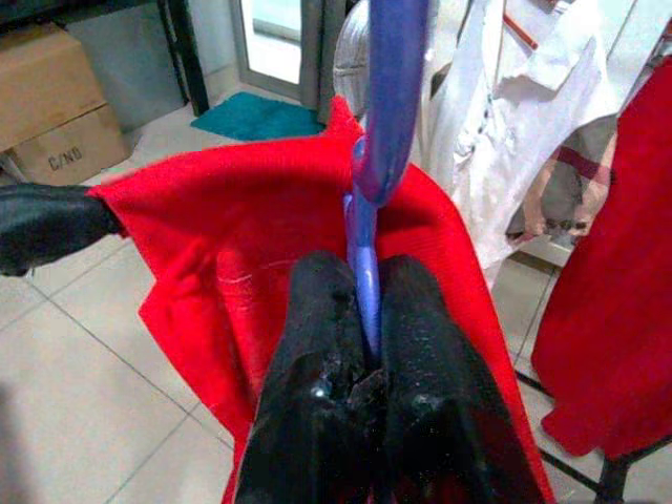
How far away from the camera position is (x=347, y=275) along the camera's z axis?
8.2 cm

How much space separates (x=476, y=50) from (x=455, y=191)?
203mm

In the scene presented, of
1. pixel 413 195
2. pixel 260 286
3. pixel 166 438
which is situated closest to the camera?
pixel 413 195

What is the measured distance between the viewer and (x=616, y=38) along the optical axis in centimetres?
78.2

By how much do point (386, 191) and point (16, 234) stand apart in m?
0.14

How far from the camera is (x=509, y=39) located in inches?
20.02

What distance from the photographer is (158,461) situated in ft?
2.81

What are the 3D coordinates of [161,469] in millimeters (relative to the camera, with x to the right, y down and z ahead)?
(-351, 449, 847)

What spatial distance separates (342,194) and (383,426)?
0.189ft

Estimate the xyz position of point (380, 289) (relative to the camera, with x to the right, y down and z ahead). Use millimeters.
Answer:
(8, 8, 80)

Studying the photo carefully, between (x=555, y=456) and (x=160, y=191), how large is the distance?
39.91 inches

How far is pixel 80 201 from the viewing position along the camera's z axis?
14.9 cm

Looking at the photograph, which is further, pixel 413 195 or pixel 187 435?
pixel 187 435

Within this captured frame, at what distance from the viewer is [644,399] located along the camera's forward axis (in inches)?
23.09

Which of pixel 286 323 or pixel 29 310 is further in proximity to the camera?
pixel 29 310

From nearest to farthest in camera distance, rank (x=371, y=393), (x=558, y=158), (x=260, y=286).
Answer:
(x=371, y=393), (x=260, y=286), (x=558, y=158)

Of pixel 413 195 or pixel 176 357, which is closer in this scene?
pixel 413 195

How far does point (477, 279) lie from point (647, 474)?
1065 millimetres

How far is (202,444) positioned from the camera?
0.88 meters

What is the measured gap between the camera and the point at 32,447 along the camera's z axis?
2.919ft

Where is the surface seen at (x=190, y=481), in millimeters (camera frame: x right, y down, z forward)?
(-287, 464, 832)

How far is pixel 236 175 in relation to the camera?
110 mm

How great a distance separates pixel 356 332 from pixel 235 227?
0.07 meters
